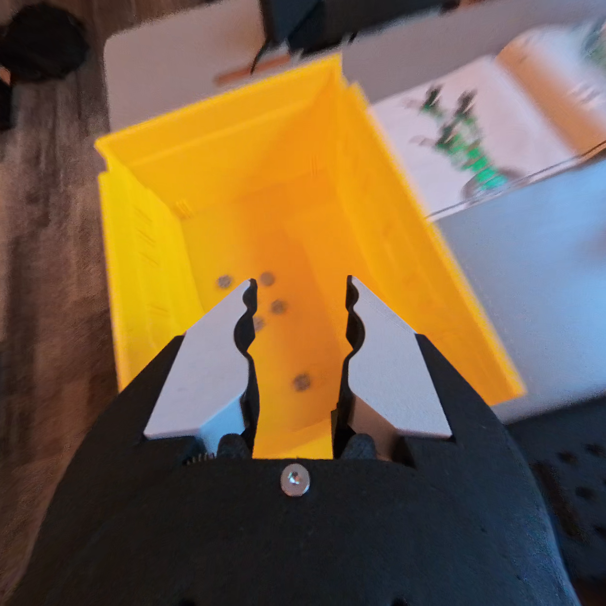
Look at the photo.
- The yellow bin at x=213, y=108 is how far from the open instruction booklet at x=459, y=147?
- 0.270 meters
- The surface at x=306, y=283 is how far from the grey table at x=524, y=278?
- 0.217 meters
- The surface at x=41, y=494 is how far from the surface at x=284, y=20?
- 1.489 meters
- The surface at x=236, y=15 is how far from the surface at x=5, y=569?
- 1.657 meters
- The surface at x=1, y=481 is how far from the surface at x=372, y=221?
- 1.521 meters
